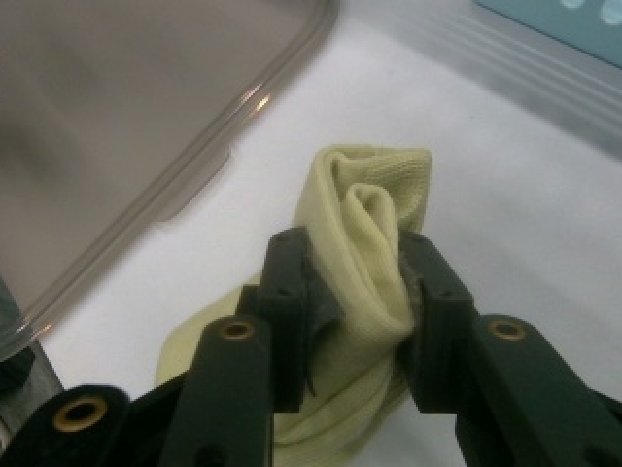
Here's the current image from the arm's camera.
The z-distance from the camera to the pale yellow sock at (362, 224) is 9.3 cm.
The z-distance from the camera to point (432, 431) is 12.6 cm.
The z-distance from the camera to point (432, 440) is 12.5 cm.
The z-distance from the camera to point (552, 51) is 16.7 cm.
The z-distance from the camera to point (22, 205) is 19.8 cm.
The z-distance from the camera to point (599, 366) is 12.3 cm.
